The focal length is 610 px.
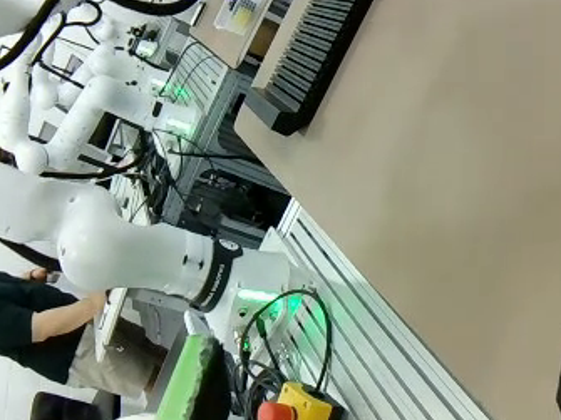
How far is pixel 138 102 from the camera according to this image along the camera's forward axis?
6.628 feet

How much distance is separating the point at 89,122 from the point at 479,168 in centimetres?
161.4

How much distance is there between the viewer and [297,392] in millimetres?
806

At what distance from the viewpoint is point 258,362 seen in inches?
39.66

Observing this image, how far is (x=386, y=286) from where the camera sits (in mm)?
556

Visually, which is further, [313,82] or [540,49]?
[313,82]

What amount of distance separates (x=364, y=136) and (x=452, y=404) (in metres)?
0.322

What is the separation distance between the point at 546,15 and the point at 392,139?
0.217m

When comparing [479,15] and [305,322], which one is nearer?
[479,15]

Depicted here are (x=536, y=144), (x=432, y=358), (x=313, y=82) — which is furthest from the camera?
(x=313, y=82)

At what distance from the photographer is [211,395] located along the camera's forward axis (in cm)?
13.8

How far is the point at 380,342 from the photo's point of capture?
30.69 inches

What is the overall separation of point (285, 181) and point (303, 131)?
75 millimetres

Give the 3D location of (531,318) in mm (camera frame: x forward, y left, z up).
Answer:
(389, -172, -78)

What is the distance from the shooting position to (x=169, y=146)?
2048 millimetres

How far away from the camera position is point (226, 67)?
2.009 metres

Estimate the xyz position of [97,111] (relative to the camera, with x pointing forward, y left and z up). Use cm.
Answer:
(190.7, 60.5, 31.4)

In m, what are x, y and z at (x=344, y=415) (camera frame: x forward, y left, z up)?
(0.798, -0.081, -0.285)

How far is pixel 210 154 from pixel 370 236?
1.465 m

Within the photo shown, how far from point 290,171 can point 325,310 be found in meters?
0.232

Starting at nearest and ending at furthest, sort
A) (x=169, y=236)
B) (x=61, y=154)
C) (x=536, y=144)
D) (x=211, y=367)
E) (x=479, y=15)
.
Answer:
1. (x=211, y=367)
2. (x=536, y=144)
3. (x=479, y=15)
4. (x=169, y=236)
5. (x=61, y=154)

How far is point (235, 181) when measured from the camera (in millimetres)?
2498
